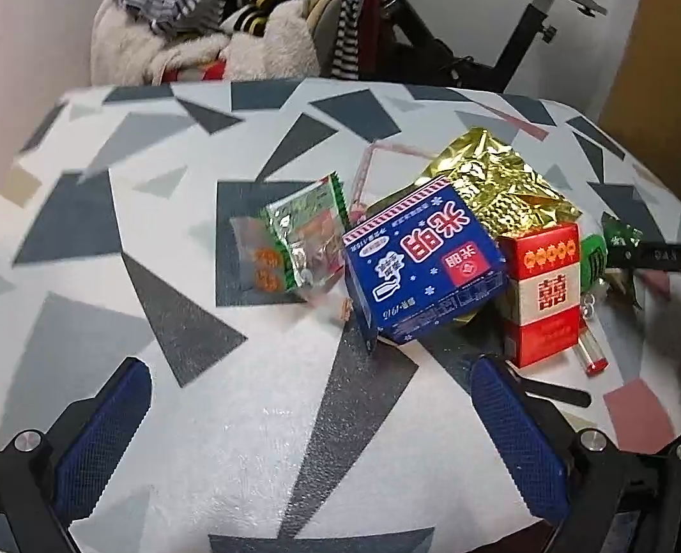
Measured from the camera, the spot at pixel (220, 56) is 684 mm away.
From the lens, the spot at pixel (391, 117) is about 479 mm away.
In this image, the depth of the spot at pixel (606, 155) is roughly 512 mm.
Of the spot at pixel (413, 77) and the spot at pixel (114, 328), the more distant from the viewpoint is the spot at pixel (413, 77).
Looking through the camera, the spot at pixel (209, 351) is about 239 mm away.
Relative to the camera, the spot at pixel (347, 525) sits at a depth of 181 mm.
